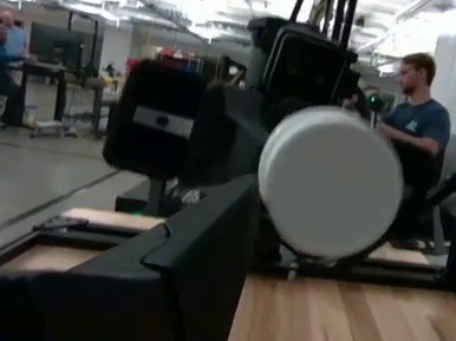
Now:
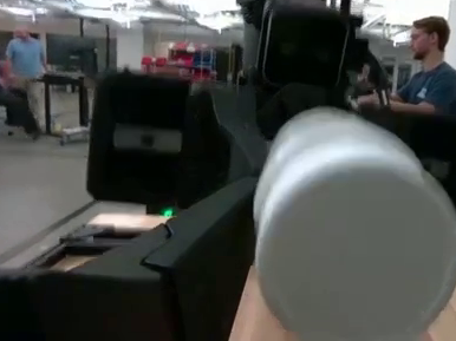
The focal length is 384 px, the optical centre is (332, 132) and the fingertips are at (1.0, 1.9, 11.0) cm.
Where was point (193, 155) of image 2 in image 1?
[201, 141]
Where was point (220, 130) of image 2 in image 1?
[227, 122]
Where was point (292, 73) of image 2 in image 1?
[291, 89]
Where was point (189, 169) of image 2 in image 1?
[196, 151]
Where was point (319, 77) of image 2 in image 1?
[314, 95]
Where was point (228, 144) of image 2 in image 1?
[233, 134]
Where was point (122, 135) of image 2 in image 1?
[141, 114]
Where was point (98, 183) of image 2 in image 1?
[113, 154]
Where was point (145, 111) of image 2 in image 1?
[164, 98]
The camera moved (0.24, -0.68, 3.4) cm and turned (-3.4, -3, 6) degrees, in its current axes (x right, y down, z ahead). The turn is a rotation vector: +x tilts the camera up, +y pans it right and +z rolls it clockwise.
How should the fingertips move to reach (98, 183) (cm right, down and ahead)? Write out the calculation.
Match in image 1: (113, 154)
Lens distortion: small
With the camera's turn undone = (113, 154) rotated by (3.4, 3, -6) degrees = (142, 152)
Parallax in x = 142 − 98 = 44 px
Pixels from centre = 142 − 332 = -190 px
Depth = (focal length × move right − pixels from centre × move ahead) ÷ parallax = (384 × 0.24 − (-190) × 3.4) ÷ 44 = (92.16 − (-646)) ÷ 44 = 738.16 ÷ 44 = 16.8 cm
Right of the camera = (x − centre x) × depth ÷ focal length = (98 − 332) × 16.8 ÷ 384 = -10.2 cm
Down from the camera = (y − centre y) × depth ÷ focal length = (183 − 132) × 16.8 ÷ 384 = 2.2 cm
From the fingertips = (right, down, depth) − fingertips = (-10.2, 2.2, 16.8) − (1.0, 1.9, 11.0) = (-11.2, 0.3, 5.8) cm
Between the fingers? no
